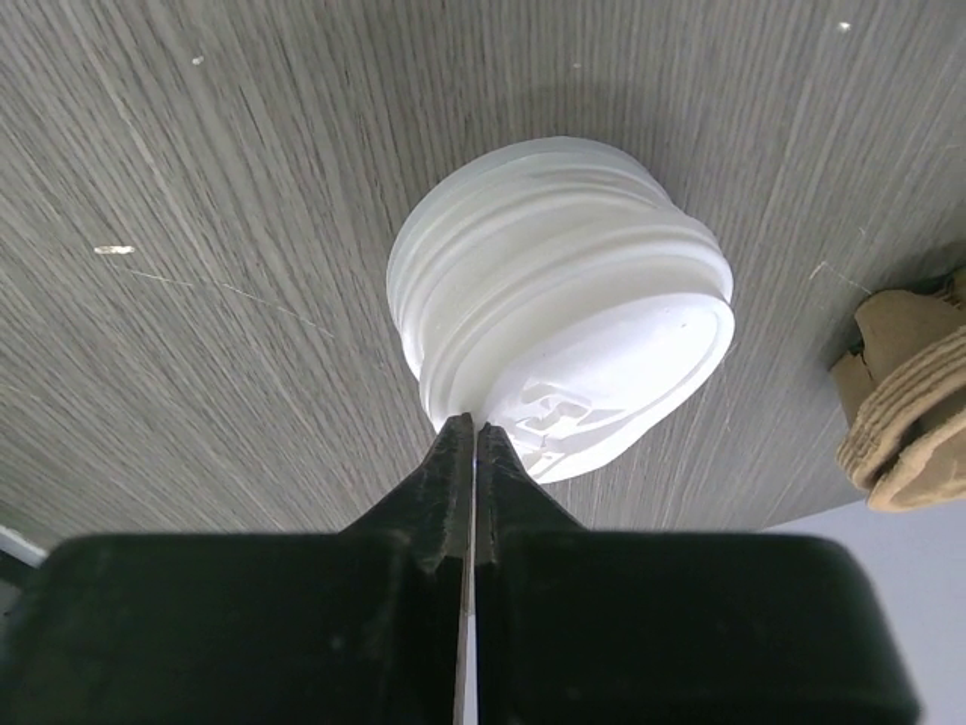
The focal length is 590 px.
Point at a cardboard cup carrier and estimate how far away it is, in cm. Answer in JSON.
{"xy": [906, 410], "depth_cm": 21.2}
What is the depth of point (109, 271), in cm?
15.0
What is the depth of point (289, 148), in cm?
13.8
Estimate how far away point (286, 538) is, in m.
0.034
